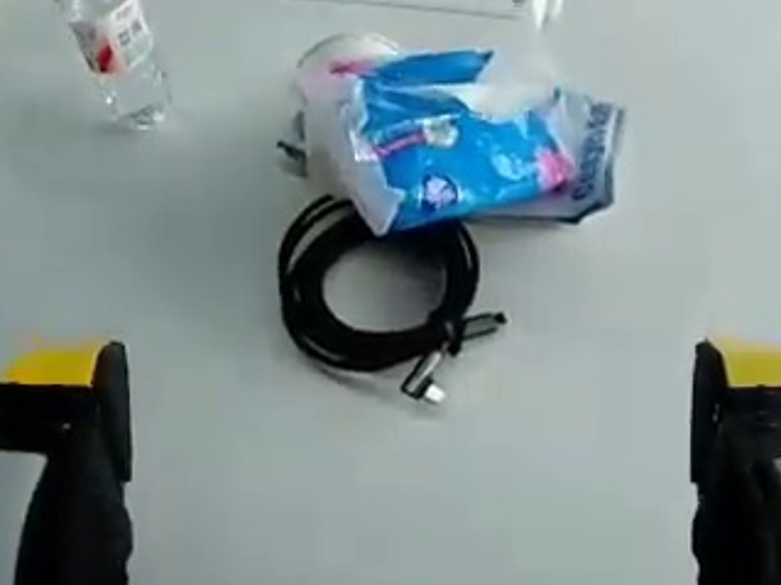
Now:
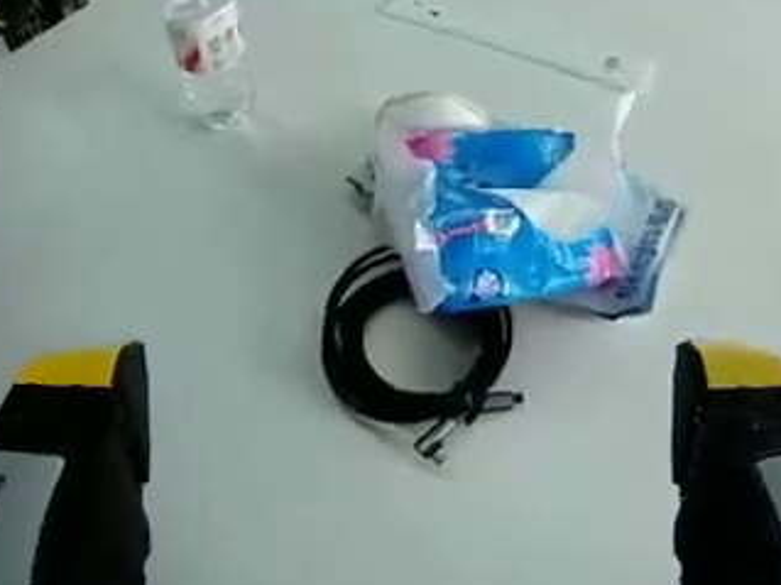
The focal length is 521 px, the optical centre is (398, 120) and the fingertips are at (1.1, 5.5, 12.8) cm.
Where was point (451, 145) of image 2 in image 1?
[373, 66]
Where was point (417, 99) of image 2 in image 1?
[332, 42]
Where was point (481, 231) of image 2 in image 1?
[421, 142]
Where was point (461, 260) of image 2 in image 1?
[406, 169]
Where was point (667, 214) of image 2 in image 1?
[605, 116]
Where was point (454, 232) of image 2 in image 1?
[393, 146]
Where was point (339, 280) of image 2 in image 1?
[286, 235]
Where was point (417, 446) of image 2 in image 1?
[404, 388]
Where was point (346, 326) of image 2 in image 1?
[304, 285]
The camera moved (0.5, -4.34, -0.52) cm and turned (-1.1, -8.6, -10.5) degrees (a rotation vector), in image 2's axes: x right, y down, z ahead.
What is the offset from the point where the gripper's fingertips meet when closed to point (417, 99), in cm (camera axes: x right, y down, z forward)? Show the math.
In image 1: (332, 42)
Lens distortion: small
Without the rotation = (332, 42) rotated by (1.1, 8.6, 10.5) degrees = (426, 29)
Parallax in y = 29 - 99 = -70 px
Pixels from centre = 29 - 120 = -91 px
Depth = (focal length * move down - pixels from centre * move ahead) / parallax = (521 * (-4.34) - (-91) * (-0.52)) / (-70) = (-2261.14 - 47.32) / (-70) = -2308.46 / (-70) = 33.0 cm
Right of the camera = (x - centre x) * depth / focal length = (417 - 398) * 33.0 / 521 = 1.2 cm
Down from the camera = (y - centre y) * depth / focal length = (99 - 120) * 33.0 / 521 = -1.3 cm
Offset = (right, down, depth) - fingertips = (1.2, -1.3, 33.0) - (1.1, 5.5, 12.8) = (0.1, -6.8, 20.2) cm
If I closed now, would that point be between the fingertips? no
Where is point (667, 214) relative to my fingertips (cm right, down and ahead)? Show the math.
In image 1: (605, 116)
Lens distortion: too large to triangulate
Depth: about 31.5 cm
Right of the camera: about 18.1 cm
Down from the camera: about 6.3 cm
Offset = (right, down, depth) - fingertips = (18.1, 6.3, 31.5) - (1.1, 5.5, 12.8) = (17.0, 0.8, 18.7) cm
If I closed now, would that point be between the fingertips? no
